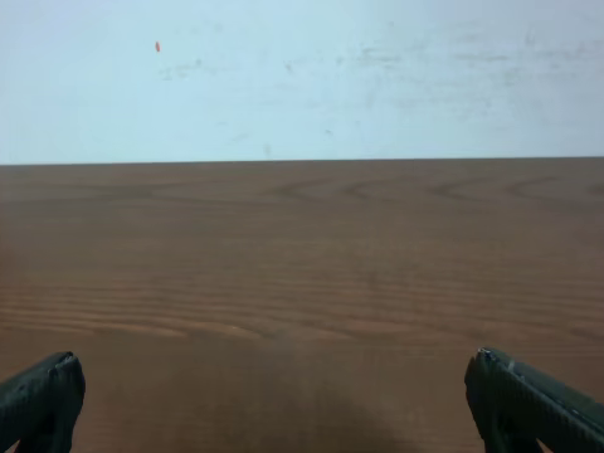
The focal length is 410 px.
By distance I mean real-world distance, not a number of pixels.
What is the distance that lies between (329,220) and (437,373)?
0.219 meters

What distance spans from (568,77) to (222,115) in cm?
47.0

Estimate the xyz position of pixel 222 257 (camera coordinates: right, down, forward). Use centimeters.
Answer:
(-8.2, 3.2, 41.4)

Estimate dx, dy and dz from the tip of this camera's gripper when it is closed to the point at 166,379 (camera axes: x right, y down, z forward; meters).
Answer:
(-0.091, 0.077, 0.194)

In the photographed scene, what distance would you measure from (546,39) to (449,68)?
11.9 centimetres

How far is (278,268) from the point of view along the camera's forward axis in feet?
1.305

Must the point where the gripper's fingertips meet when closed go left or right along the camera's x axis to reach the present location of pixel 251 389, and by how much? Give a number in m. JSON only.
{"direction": "left", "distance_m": 0.029}

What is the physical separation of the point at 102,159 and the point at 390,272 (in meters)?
0.492

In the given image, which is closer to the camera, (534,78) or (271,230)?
(271,230)

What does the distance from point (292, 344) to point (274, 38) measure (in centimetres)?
40.1

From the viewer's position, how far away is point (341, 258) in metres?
0.411

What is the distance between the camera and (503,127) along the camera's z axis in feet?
1.952

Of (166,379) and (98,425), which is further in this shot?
(166,379)

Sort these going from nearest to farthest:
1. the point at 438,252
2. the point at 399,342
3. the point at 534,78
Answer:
the point at 399,342
the point at 438,252
the point at 534,78

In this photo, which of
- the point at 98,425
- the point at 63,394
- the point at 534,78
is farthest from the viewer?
the point at 534,78

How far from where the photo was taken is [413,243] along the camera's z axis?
0.434 metres

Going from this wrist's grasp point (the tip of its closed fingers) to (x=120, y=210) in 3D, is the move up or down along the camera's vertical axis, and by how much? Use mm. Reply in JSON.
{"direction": "up", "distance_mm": 54}

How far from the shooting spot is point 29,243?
439 millimetres

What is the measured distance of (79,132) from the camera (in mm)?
612

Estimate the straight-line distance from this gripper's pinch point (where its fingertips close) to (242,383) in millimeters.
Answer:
210

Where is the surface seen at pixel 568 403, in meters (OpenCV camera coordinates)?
(0.044, 0.029, 0.070)

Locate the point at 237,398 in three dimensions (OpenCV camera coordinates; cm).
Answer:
(-4.5, 11.8, 27.6)

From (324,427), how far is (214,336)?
0.370 feet

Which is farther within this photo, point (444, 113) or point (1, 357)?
point (444, 113)

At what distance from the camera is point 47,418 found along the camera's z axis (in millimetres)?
78

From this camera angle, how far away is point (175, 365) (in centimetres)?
29.9

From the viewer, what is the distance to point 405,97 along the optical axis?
572 mm
